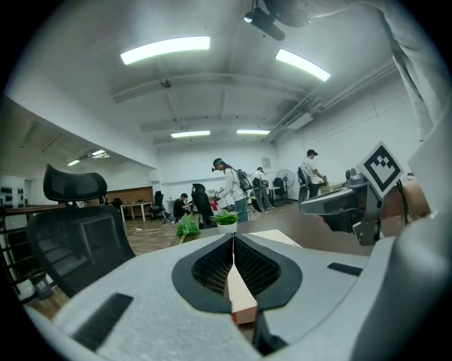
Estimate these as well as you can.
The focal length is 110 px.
Compared with the point at (194, 91), the point at (154, 194) is farther from the lens by six feet.
The segment joining the point at (149, 140) and the point at (171, 109) has a length of six feet.
The distance from the camera to the point at (171, 109) is nine feet.
Relative to the point at (149, 140), the point at (283, 177) is further back by four feet.
From the lens, the point at (164, 177) is about fourteen feet away.
